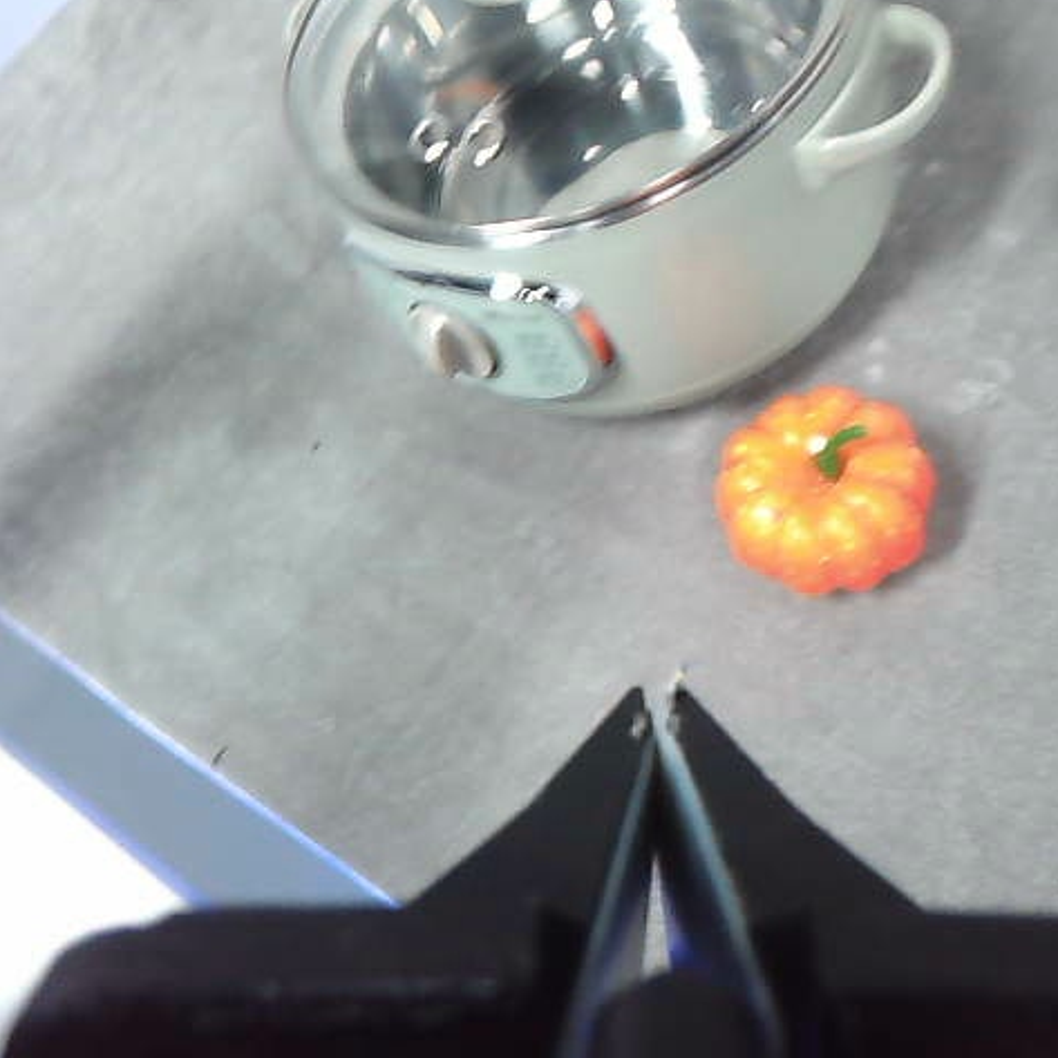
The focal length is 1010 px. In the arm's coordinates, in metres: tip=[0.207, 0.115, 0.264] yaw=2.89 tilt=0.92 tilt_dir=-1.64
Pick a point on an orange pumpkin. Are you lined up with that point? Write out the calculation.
Orange pumpkin: pixel (826, 486)
Spot straight below the gripper: (812, 961)
Gap right in the image ≈ 0.020 m
Gap up in the image ≈ 0.154 m
Image right, in the arm's axes = (cos(yaw), sin(yaw)) = (cos(2.89), sin(2.89)) = (-0.969, 0.249)
Image up, in the arm's axes = (-sin(yaw), cos(yaw)) = (-0.249, -0.969)
Move = gap right × image right + gap up × image up = 0.020 × (-0.969, 0.249) + 0.154 × (-0.249, -0.969) = (-0.058, -0.144) m
Goal = tip + move = (0.207, 0.115) + (-0.058, -0.144) = (0.149, -0.029) m
Length of the move = √((-0.058)² + (-0.144)²) = 0.155 m
Lined up (within 0.02 m)? 0.155 ≥ 0.02, so no
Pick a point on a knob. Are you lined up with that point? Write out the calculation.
Knob: pixel (452, 343)
Spot straight below the gripper: (812, 961)
Gap right in the image ≈ -0.119 m
Gap up in the image ≈ 0.215 m
Image right, in the arm's axes = (cos(yaw), sin(yaw)) = (cos(2.89), sin(2.89)) = (-0.969, 0.249)
Image up, in the arm's axes = (-sin(yaw), cos(yaw)) = (-0.249, -0.969)
Move = gap right × image right + gap up × image up = -0.119 × (-0.969, 0.249) + 0.215 × (-0.249, -0.969) = (0.062, -0.238) m
Goal = tip + move = (0.207, 0.115) + (0.062, -0.238) = (0.269, -0.123) m
Length of the move = √(0.062² + (-0.238)²) = 0.246 m
Lined up (within 0.02 m)? 0.246 ≥ 0.02, so no
